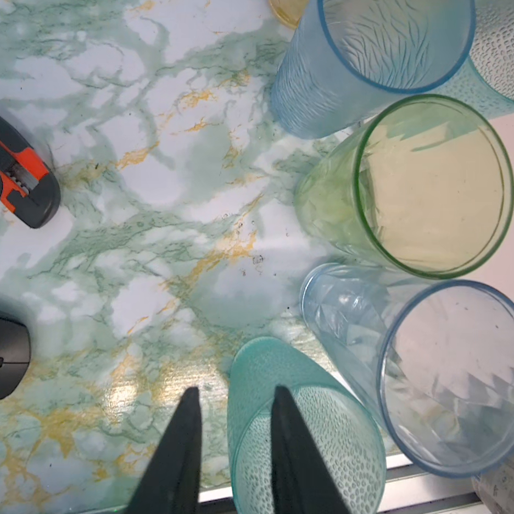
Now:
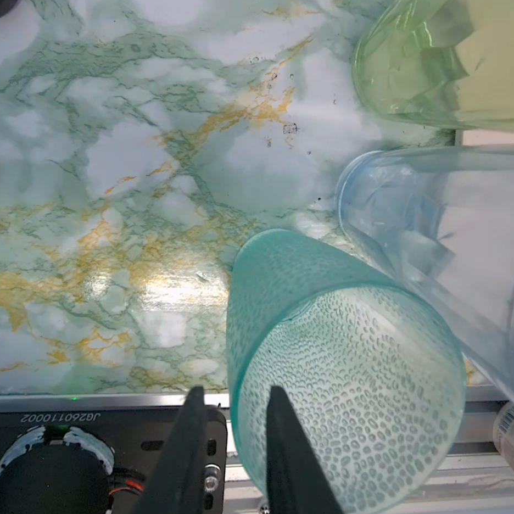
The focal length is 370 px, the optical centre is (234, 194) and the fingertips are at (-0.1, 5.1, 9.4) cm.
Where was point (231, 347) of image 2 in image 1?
[229, 443]
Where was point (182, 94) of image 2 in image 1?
[176, 250]
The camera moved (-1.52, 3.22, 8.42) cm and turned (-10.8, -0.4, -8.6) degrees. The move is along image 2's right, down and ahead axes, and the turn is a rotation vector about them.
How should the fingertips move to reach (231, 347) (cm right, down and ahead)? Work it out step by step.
Match in image 1: (229, 443)
Lens distortion: small, but non-square pixels can throw off triangulation
Estimated depth ≈ 13.3 cm
Right of the camera ≈ -0.1 cm
Down from the camera ≈ 5.2 cm
Offset = (right, down, depth) − fingertips = (-0.1, 5.2, 13.3) − (-0.1, 5.1, 9.4) = (0.0, 0.1, 3.9) cm
Between the fingers? no
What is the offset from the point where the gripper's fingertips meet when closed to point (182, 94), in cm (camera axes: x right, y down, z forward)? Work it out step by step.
Match in image 1: (176, 250)
Lens distortion: small, but non-square pixels can throw off triangulation
Estimated depth ≈ 21.3 cm
Right of the camera ≈ -3.0 cm
Down from the camera ≈ -5.4 cm
Offset = (right, down, depth) − fingertips = (-3.0, -5.4, 21.3) − (-0.1, 5.1, 9.4) = (-2.9, -10.5, 11.9) cm
Between the fingers? no
